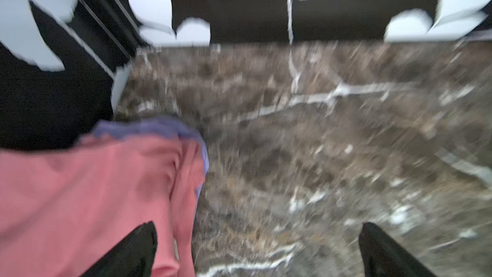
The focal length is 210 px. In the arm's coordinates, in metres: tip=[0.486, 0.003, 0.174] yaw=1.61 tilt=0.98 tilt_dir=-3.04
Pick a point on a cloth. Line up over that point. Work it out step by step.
Cloth: pixel (64, 202)
Going straight down, the gripper lands at: (266, 235)
Gap right in the image: about -0.189 m
Gap up in the image: about 0.026 m
Image right, in the arm's axes = (cos(yaw), sin(yaw)) = (cos(1.61), sin(1.61)) = (-0.039, 0.999)
Image up, in the arm's axes = (-sin(yaw), cos(yaw)) = (-0.999, -0.039)
Move = gap right * image right + gap up * image up = -0.189 * (-0.039, 0.999) + 0.026 * (-0.999, -0.039) = (-0.019, -0.190) m
Target = tip + move = (0.486, 0.003) + (-0.019, -0.190) = (0.467, -0.187) m
Distance to move = sqrt((-0.019)^2 + (-0.190)^2) = 0.191 m
Lined up already (within 0.02 m)? 0.191 >= 0.02, so no
